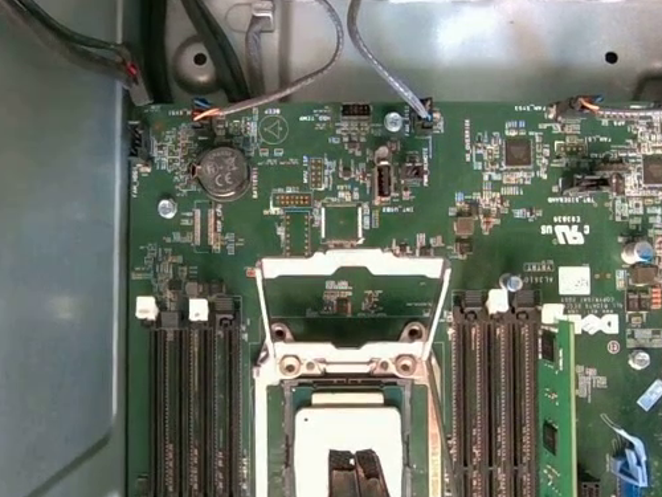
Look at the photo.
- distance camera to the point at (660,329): 21.6 cm
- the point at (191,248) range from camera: 21.7 cm
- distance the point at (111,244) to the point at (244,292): 5.6 cm
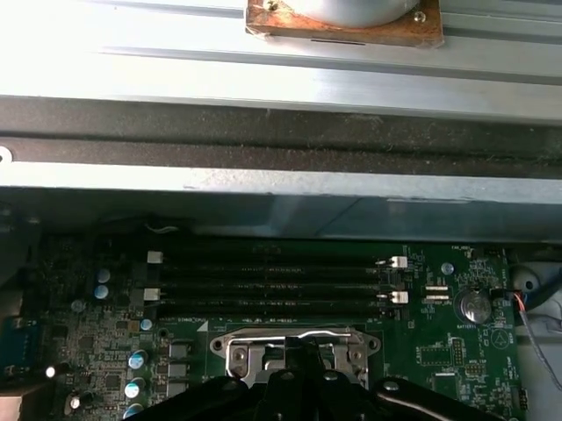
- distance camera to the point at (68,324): 19.9 cm
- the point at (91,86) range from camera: 25.0 cm
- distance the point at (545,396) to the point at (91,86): 38.1 cm
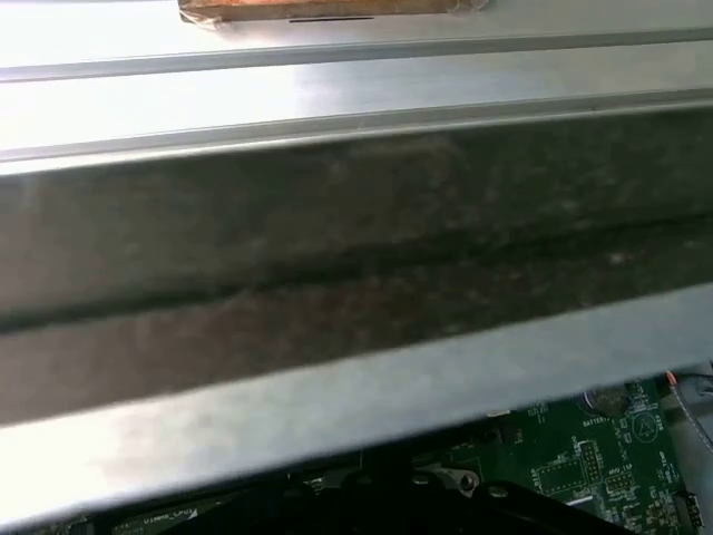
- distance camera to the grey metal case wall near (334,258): 2.6 cm
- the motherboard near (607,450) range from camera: 18.4 cm
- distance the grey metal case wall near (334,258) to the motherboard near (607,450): 20.6 cm
